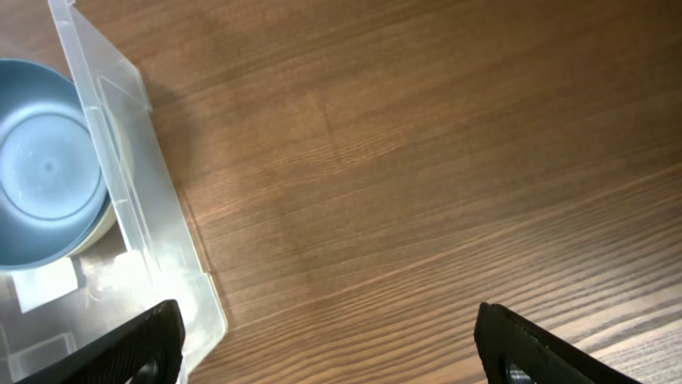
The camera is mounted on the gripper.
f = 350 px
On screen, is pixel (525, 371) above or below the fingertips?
Below.
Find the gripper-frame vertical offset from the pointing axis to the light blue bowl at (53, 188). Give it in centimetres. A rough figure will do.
8 cm down.
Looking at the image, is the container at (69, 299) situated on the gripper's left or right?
Left.
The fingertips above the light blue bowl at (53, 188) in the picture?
No.
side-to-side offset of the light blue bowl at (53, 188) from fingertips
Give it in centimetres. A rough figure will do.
31 cm left.
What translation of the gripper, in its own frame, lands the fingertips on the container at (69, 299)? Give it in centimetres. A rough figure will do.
30 cm left, then 20 cm down, then 22 cm forward.
